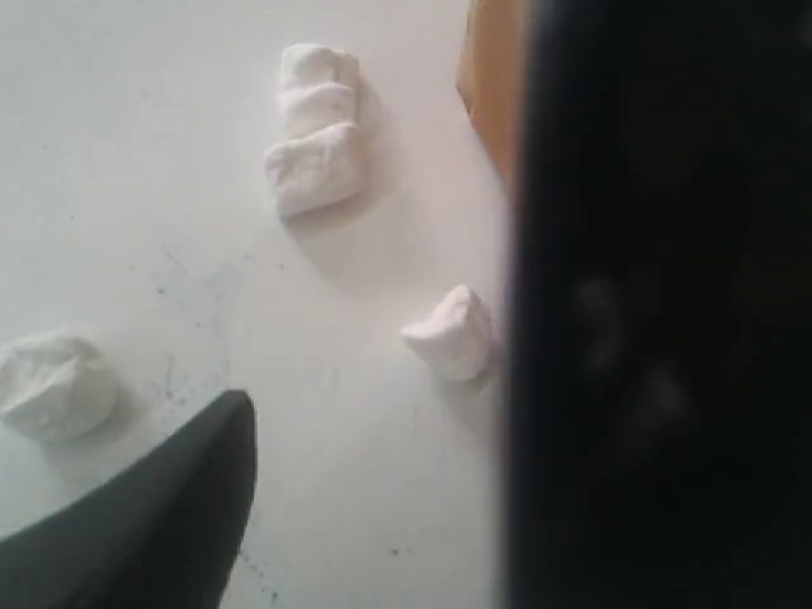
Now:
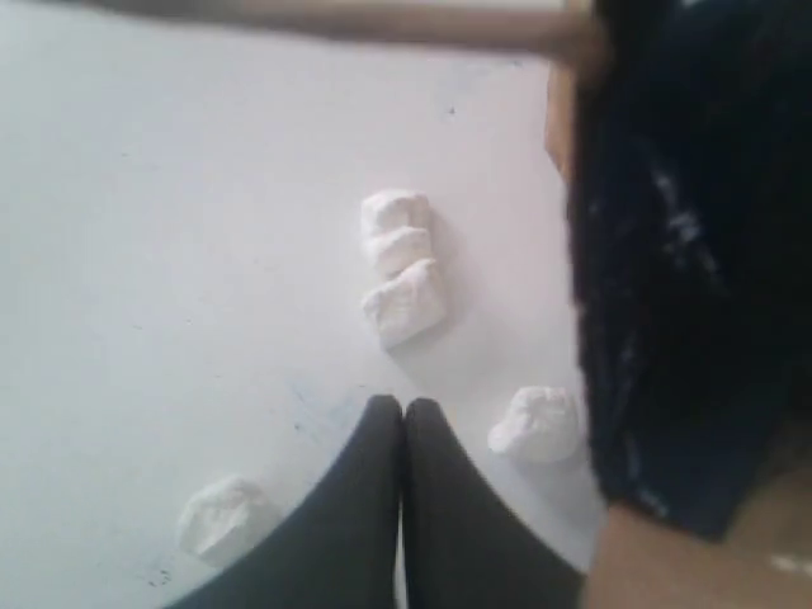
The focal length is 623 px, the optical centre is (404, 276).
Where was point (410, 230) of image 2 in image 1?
[332, 85]
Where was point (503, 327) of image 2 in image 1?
[422, 218]
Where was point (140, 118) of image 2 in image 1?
out of view
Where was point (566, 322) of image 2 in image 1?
[493, 224]
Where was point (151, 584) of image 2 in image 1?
out of view
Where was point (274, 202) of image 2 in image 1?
[174, 27]
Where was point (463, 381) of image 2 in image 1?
[368, 268]
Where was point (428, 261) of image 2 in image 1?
[348, 125]
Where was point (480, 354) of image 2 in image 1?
[392, 242]
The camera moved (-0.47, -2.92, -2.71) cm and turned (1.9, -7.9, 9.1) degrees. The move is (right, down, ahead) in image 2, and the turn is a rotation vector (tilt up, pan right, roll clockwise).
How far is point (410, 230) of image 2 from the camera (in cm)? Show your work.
Same point in image 1: (332, 85)
Lens distortion: small
Corrected for the turn = (332, 85) rotated by (-1.9, 7.9, -9.1) degrees = (391, 116)
Shift in y = 116 − 230 = -114 px
Pixels from centre = 116 − 276 = -160 px
Depth = (focal length × move down − pixels from centre × move ahead) ÷ shift = (623 × (-2.92) − (-160) × (-2.71)) ÷ (-114) = (-1819.16 − 433.6) ÷ (-114) = -2252.76 ÷ (-114) = 19.8 cm
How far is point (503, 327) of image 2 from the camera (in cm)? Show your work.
Same point in image 1: (422, 218)
Lens distortion: small
Corrected for the turn = (422, 218) rotated by (-1.9, 7.9, -9.1) degrees = (500, 229)
Shift in y = 229 − 327 = -98 px
Pixels from centre = 229 − 276 = -47 px
Depth = (focal length × move down − pixels from centre × move ahead) ÷ shift = (623 × (-2.92) − (-47) × (-2.71)) ÷ (-98) = (-1819.16 − 127.37) ÷ (-98) = -1946.53 ÷ (-98) = 19.9 cm
